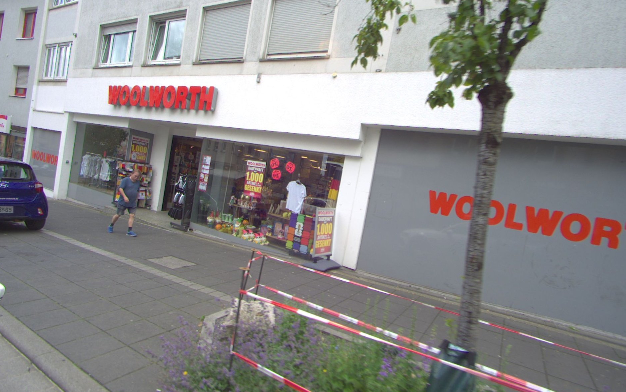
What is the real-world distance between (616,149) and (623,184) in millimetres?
484

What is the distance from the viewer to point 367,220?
6.54 meters

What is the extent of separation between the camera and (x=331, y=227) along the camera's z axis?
6.68 m

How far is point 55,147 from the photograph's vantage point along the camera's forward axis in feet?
46.1

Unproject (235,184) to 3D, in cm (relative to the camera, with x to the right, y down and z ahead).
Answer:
(-251, -33, 1065)

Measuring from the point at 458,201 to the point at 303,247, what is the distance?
10.9 ft

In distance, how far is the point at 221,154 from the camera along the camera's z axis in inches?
373

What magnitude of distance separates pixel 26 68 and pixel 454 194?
21320 mm

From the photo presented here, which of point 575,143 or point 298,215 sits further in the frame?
point 298,215

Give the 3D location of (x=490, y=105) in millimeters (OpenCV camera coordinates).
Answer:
(1086, -530, 2028)

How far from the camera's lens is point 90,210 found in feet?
36.3

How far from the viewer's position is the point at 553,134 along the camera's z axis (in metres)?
4.79

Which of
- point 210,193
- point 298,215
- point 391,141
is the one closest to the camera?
point 391,141

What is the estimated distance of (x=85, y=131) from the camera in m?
13.2

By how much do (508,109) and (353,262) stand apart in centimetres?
494

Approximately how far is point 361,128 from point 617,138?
3.73 m

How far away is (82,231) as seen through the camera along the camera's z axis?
25.3 feet

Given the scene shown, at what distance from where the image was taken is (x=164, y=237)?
311 inches

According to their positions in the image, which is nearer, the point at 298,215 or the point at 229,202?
the point at 298,215

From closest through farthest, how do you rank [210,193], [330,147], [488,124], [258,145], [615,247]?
[488,124], [615,247], [330,147], [258,145], [210,193]

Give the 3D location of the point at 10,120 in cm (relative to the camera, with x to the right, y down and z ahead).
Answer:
(-1465, -348, 1600)

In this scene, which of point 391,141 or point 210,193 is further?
point 210,193

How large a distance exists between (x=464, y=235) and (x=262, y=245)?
445cm
